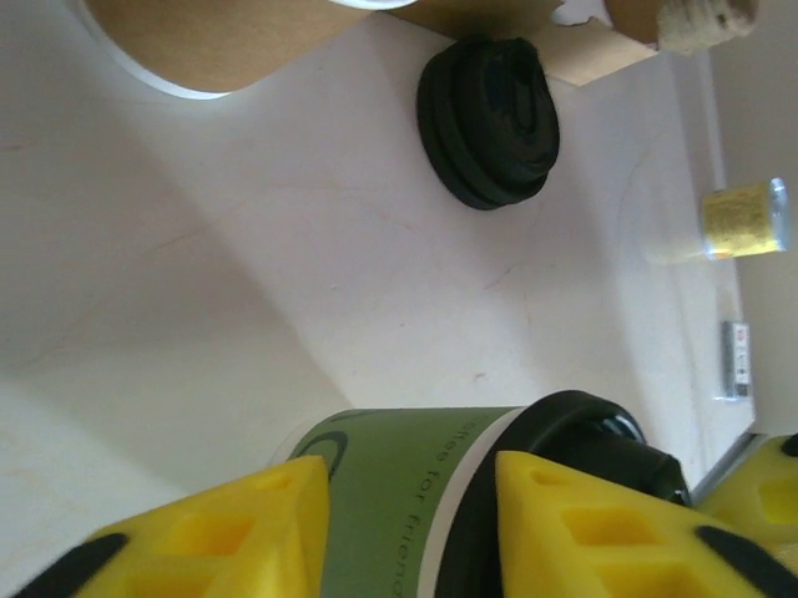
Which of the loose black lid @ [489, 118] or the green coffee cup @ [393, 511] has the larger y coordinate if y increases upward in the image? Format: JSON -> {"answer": "the loose black lid"}
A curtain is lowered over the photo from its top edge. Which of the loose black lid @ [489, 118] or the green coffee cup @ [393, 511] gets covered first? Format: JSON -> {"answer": "the loose black lid"}
